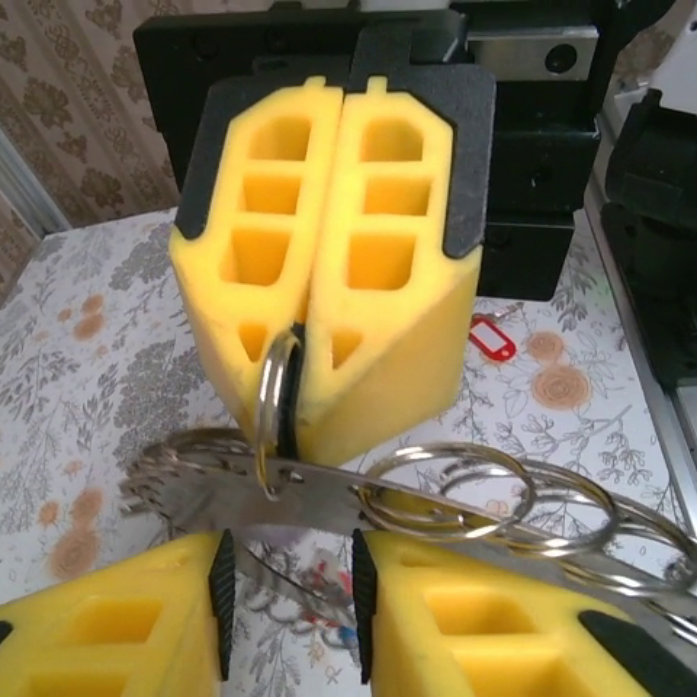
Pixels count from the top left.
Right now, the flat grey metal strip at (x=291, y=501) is 0.010 metres from the gripper tips.
